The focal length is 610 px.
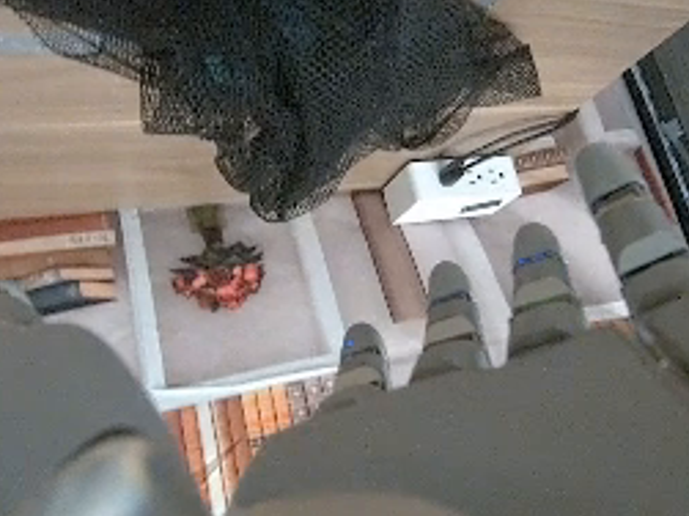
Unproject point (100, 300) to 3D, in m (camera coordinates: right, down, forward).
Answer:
(-0.237, 0.037, 0.574)

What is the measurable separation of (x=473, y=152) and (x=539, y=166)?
0.16 meters

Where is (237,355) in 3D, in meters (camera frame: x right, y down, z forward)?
(-0.108, 0.087, 0.602)

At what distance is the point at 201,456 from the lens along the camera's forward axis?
561 millimetres

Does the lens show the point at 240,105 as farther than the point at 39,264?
No

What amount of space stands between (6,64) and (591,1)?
0.42 m

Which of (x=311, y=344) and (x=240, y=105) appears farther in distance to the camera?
(x=311, y=344)

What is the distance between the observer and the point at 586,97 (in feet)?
2.07

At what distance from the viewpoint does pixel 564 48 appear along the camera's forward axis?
52.8 centimetres

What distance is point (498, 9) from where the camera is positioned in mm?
448

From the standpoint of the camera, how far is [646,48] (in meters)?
0.56

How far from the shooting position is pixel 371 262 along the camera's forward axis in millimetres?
685

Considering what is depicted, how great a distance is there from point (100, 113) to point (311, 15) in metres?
0.22

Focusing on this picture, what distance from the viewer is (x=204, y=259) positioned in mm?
620

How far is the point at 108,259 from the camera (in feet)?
1.93

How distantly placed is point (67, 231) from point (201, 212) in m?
0.14

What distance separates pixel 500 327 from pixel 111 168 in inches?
17.79

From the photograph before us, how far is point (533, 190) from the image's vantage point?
0.79 meters

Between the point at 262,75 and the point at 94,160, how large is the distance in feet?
0.90

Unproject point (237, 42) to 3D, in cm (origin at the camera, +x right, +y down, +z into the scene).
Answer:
(-5.5, -10.0, 29.9)
